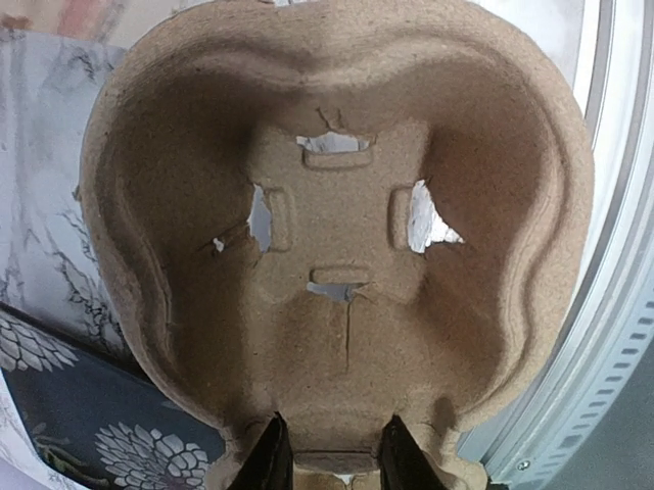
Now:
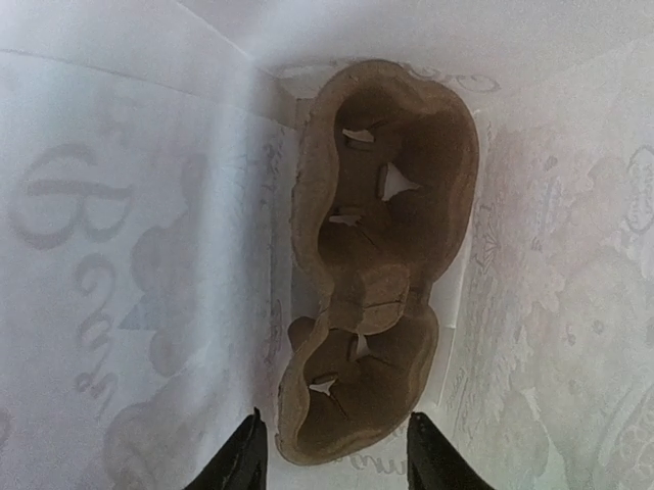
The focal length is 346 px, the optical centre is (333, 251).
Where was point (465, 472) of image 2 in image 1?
on the gripper
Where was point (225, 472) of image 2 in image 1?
on the gripper
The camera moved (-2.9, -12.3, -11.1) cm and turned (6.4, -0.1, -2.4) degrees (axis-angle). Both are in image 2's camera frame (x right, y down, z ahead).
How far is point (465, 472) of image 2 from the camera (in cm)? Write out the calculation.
Same point in image 1: it moves with the camera, so can't triangulate
Depth by eye ≈ 6.0 cm
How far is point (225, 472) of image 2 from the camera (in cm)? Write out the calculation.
Same point in image 1: it moves with the camera, so can't triangulate
Depth by eye ≈ 6.3 cm
